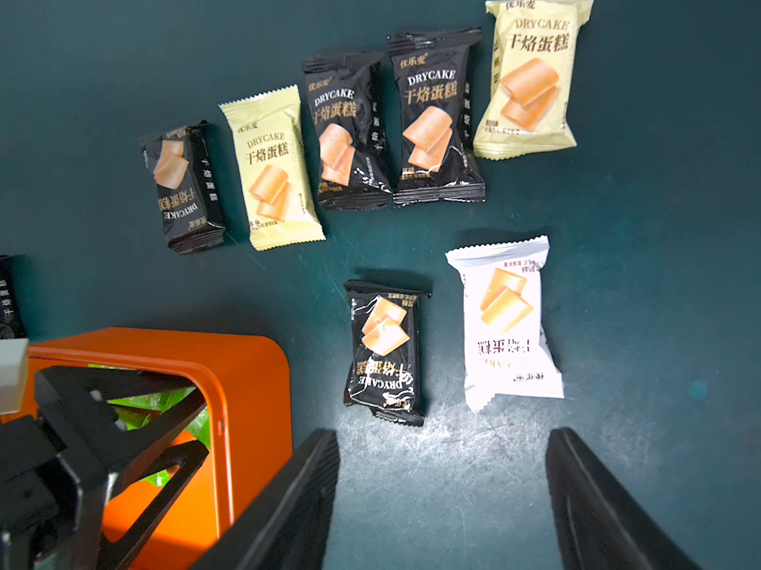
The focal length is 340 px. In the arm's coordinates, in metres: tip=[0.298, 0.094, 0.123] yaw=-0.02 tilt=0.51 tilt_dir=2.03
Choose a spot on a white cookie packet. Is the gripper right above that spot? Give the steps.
White cookie packet: pixel (510, 365)
Going straight down, the gripper lands at: (472, 355)
Error right in the picture ≈ 0.021 m
Error up in the picture ≈ -0.005 m
Picture right, in the arm's axes = (cos(yaw), sin(yaw)) = (cos(-0.02), sin(-0.02)) = (1.000, -0.020)
Picture up, in the arm's axes = (-sin(yaw), cos(yaw)) = (0.020, 1.000)
Move = error right × picture right + error up × picture up = 0.021 × (1.000, -0.020) + (-0.005) × (0.020, 1.000) = (0.021, -0.005) m
Goal = tip + move = (0.298, 0.094) + (0.021, -0.005) = (0.319, 0.089) m
Distance to move = √(0.021² + (-0.005)²) = 0.022 m
Lined up (within 0.02 m)? 0.022 ≥ 0.02, so no
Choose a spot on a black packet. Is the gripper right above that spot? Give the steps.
Black packet: pixel (432, 57)
Going straight down, the gripper lands at: (472, 355)
Error right in the picture ≈ -0.023 m
Error up in the picture ≈ 0.156 m
Picture right, in the arm's axes = (cos(yaw), sin(yaw)) = (cos(-0.02), sin(-0.02)) = (1.000, -0.020)
Picture up, in the arm's axes = (-sin(yaw), cos(yaw)) = (0.020, 1.000)
Move = error right × picture right + error up × picture up = -0.023 × (1.000, -0.020) + 0.156 × (0.020, 1.000) = (-0.020, 0.156) m
Goal = tip + move = (0.298, 0.094) + (-0.020, 0.156) = (0.278, 0.250) m
Distance to move = √((-0.020)² + 0.156²) = 0.157 m
Lined up (within 0.02 m)? 0.157 ≥ 0.02, so no
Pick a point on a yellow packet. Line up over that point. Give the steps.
Yellow packet: pixel (262, 118)
Going straight down, the gripper lands at: (472, 355)
Error right in the picture ≈ -0.137 m
Error up in the picture ≈ 0.135 m
Picture right, in the arm's axes = (cos(yaw), sin(yaw)) = (cos(-0.02), sin(-0.02)) = (1.000, -0.020)
Picture up, in the arm's axes = (-sin(yaw), cos(yaw)) = (0.020, 1.000)
Move = error right × picture right + error up × picture up = -0.137 × (1.000, -0.020) + 0.135 × (0.020, 1.000) = (-0.134, 0.138) m
Goal = tip + move = (0.298, 0.094) + (-0.134, 0.138) = (0.164, 0.232) m
Distance to move = √((-0.134)² + 0.138²) = 0.192 m
Already lined up (within 0.02 m)? 0.192 ≥ 0.02, so no
